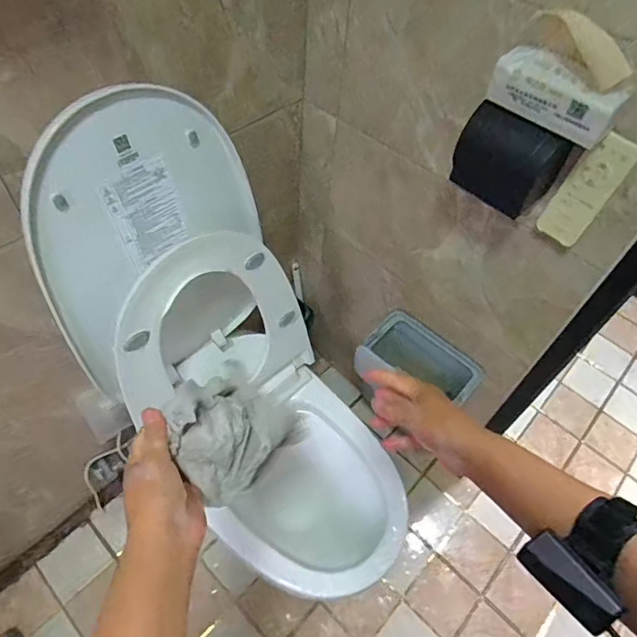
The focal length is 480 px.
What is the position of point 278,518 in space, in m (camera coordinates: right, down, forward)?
(-0.095, 0.476, 1.140)

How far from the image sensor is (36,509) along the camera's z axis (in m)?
1.122

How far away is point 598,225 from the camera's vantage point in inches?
28.88

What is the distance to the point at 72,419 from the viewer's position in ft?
3.419

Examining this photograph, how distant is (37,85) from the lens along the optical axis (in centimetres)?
62.5

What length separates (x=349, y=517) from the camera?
1.142m

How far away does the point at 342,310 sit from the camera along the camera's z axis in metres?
1.392

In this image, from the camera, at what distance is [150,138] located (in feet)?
2.294

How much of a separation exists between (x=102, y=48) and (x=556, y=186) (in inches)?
26.98

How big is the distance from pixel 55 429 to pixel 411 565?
3.102 feet

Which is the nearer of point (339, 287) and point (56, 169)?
point (56, 169)

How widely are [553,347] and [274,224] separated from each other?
2.471 ft

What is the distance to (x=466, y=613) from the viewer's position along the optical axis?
123.4cm

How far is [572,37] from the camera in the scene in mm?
545

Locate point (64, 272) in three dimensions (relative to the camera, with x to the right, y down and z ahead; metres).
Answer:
(-0.370, -0.066, 0.695)

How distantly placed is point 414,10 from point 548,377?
728 mm

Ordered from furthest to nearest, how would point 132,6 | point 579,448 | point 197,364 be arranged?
point 579,448, point 197,364, point 132,6

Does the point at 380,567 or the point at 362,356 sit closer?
the point at 380,567

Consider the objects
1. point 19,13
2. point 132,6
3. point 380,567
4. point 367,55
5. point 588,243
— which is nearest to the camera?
point 19,13

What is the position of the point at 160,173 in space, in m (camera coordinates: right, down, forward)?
(-0.243, -0.224, 0.737)

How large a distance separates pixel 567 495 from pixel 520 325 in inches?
22.52

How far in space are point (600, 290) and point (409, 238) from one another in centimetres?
37.5

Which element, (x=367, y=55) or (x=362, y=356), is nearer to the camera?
(x=367, y=55)
